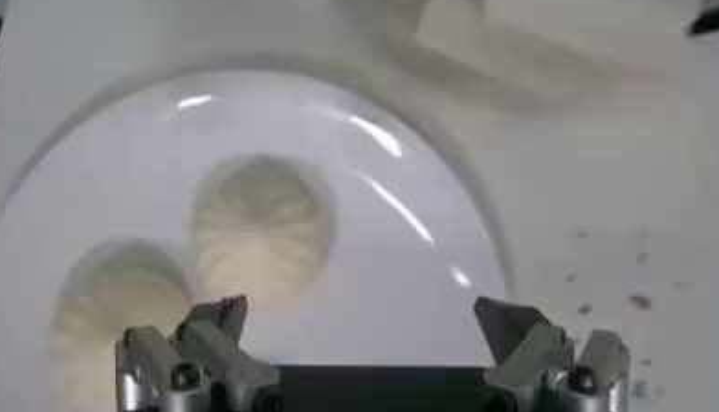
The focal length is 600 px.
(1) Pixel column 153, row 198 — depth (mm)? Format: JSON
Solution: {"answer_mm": 371}
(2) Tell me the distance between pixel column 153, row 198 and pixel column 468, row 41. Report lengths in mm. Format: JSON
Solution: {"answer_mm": 215}
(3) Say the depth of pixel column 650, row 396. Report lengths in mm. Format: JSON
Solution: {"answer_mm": 409}
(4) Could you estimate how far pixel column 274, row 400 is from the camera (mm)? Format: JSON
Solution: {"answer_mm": 151}
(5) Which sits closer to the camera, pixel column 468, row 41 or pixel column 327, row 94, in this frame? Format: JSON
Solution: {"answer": "pixel column 468, row 41"}
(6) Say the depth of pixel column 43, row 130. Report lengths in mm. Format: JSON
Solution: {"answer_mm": 374}
